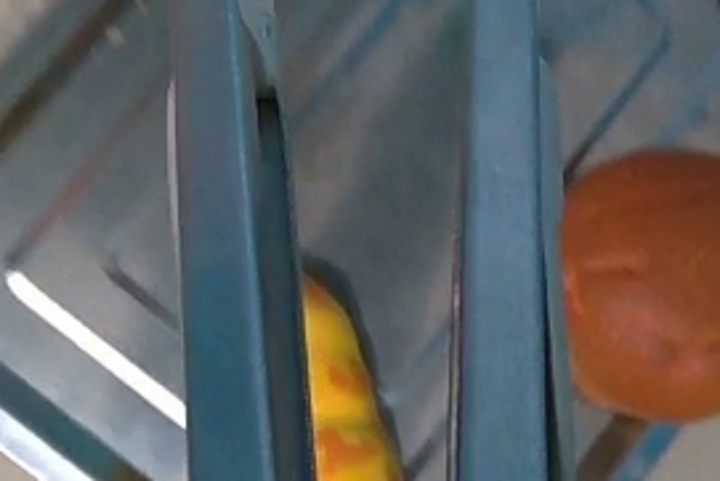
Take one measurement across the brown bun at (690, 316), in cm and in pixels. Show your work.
True size ≈ 8.9 cm
Edges: (690, 152), (690, 418)
Size in pixels = 418 - 152 = 266 px
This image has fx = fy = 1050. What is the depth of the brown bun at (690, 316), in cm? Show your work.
Distance from the camera = focal length * true size / size in pixels = 1050 * 8.9 / 266 = 35.1 cm
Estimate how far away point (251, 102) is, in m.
0.094
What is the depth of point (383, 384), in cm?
36.4
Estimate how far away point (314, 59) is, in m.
0.366
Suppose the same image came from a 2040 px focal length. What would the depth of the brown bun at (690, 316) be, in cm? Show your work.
Distance from the camera = focal length * true size / size in pixels = 2040 * 8.9 / 266 = 68.3 cm
